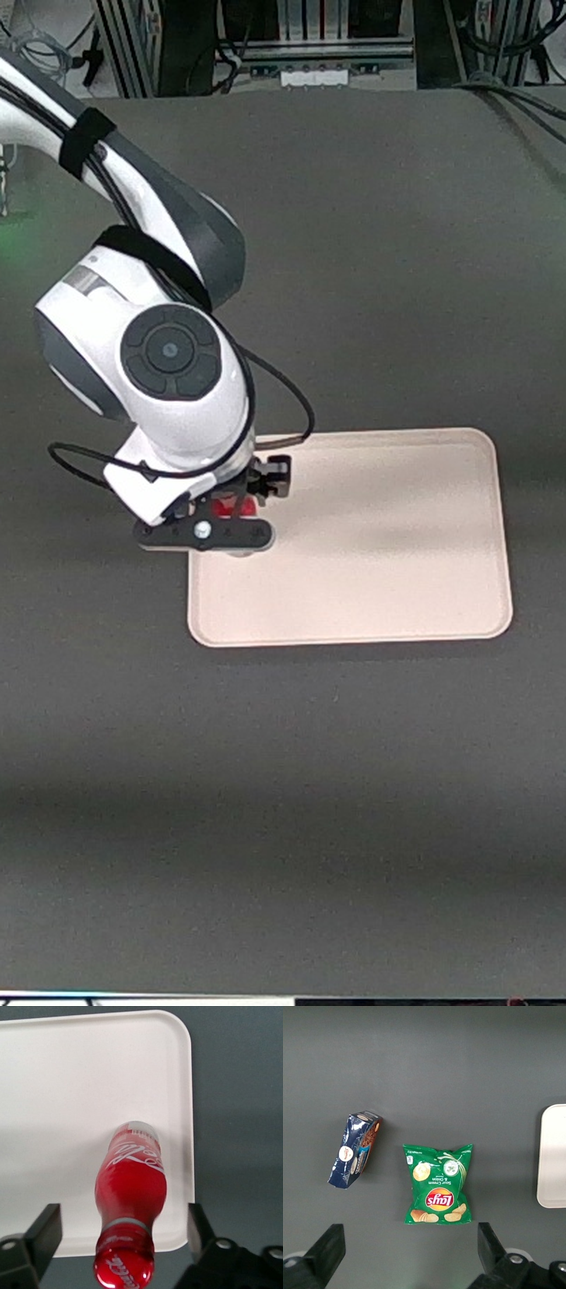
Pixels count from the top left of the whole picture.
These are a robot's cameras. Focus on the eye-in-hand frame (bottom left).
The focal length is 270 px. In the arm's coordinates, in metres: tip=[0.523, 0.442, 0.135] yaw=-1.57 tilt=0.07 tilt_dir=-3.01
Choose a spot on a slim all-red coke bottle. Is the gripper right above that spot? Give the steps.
Slim all-red coke bottle: at (128, 1190)
Going straight down, the gripper lands at: (121, 1213)
Offset right in the picture ≈ 0.005 m
Offset up in the picture ≈ 0.009 m
Picture right, in the arm's axes = (cos(yaw), sin(yaw)) = (cos(-1.57), sin(-1.57)) = (0.001, -1.000)
Picture up, in the arm's axes = (-sin(yaw), cos(yaw)) = (1.000, 0.001)
Move = offset right × picture right + offset up × picture up = 0.005 × (0.001, -1.000) + 0.009 × (1.000, 0.001) = (0.009, -0.005) m
Goal = tip + move = (0.523, 0.442) + (0.009, -0.005) = (0.532, 0.437) m
Distance to move = √(0.009² + (-0.005)²) = 0.010 m
Lined up (within 0.02 m)? 0.010 < 0.02, so yes
